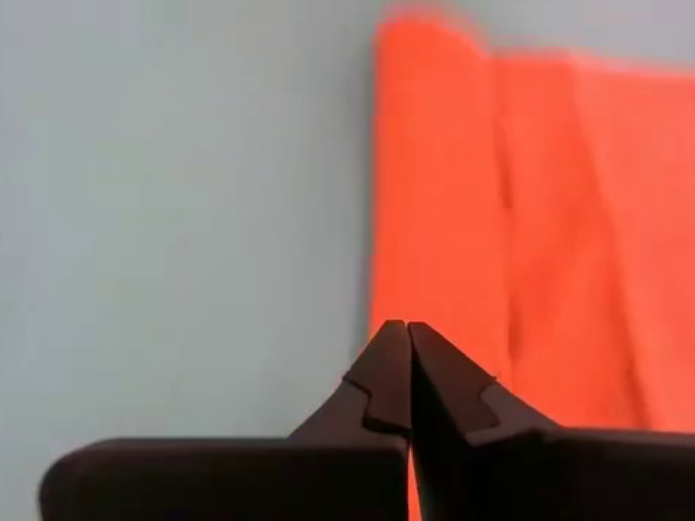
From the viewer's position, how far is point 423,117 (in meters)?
0.240

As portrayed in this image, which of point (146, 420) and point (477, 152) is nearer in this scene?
point (146, 420)

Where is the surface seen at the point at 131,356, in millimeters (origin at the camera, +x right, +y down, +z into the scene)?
(-85, 38, 182)

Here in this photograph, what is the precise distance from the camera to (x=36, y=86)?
0.728ft

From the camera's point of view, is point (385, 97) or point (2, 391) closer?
point (2, 391)

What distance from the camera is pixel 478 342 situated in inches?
7.82

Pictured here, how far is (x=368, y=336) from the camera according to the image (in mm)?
198

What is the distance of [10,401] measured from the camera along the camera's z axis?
0.171 metres

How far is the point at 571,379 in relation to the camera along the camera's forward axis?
197mm

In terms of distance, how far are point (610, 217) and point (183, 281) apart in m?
0.204

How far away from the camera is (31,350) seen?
7.02 inches

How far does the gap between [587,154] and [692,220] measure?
0.063 meters

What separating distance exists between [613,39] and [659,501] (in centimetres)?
33.3

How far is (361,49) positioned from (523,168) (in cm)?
11.1

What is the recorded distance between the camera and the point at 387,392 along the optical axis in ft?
0.226

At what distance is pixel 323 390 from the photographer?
0.613 ft

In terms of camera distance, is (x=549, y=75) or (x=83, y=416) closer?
(x=83, y=416)

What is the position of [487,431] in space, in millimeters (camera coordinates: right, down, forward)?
(18, 22, 58)

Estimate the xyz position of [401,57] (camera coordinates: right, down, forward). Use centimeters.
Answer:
(2.9, -11.0, 25.3)

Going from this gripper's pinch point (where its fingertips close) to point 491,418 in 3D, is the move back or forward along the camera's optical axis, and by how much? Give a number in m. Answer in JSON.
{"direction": "back", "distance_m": 0.047}

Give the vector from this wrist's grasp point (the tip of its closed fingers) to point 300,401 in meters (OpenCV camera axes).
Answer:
(-0.030, 0.036, 0.075)

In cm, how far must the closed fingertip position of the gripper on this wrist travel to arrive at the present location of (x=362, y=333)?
9.0

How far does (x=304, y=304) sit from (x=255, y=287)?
22 mm

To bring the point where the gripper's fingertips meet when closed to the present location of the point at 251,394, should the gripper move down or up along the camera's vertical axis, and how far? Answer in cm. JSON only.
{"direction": "down", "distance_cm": 3.3}

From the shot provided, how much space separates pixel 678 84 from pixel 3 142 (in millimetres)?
366
